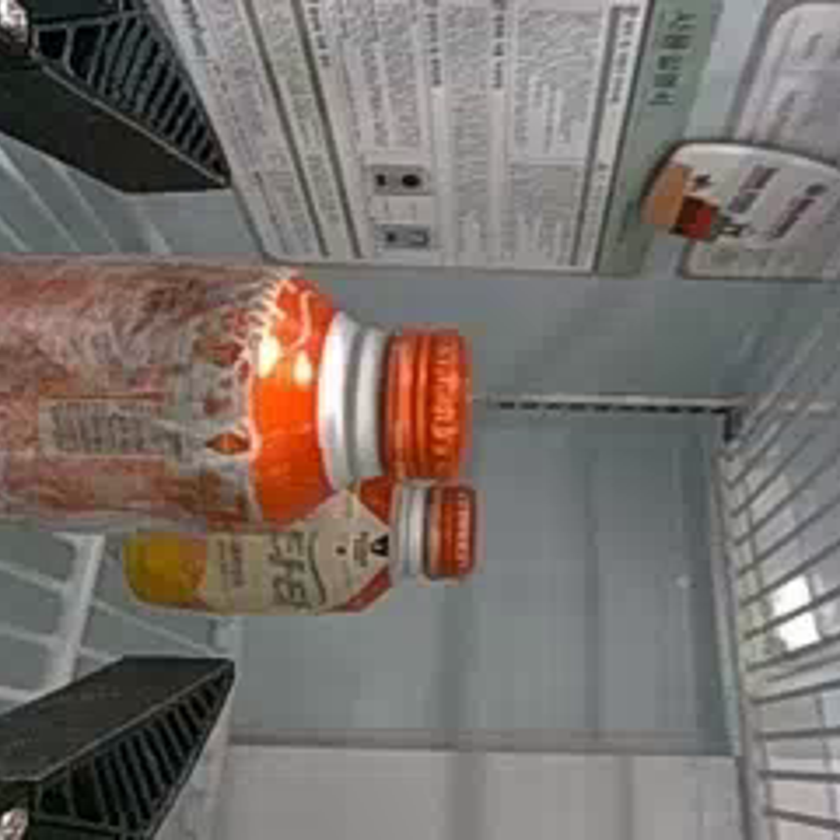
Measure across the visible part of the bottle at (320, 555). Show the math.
True span ≈ 12.7 cm
Endpoints: (141, 598), (475, 519)
Apparent span = √((475 − 141)² + (598 − 519)²) = 343 px
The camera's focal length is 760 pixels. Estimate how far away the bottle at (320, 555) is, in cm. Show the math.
Distance = focal length × true span ÷ apparent span = 760 × 12.7 ÷ 343 = 28.1 cm
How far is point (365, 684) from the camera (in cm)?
42.1
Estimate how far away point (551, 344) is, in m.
0.393
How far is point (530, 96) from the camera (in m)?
0.247
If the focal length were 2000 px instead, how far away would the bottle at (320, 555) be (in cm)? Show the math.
Distance = focal length × true span ÷ apparent span = 2000 × 12.7 ÷ 343 = 74.1 cm
